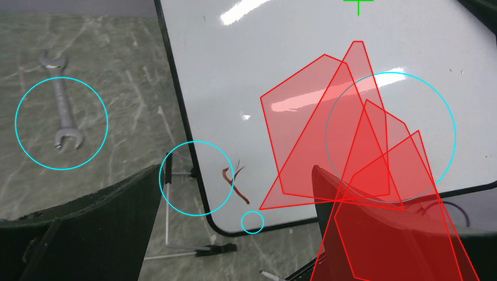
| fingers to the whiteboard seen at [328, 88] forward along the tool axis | 10.9 cm |
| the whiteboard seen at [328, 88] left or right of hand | Right |
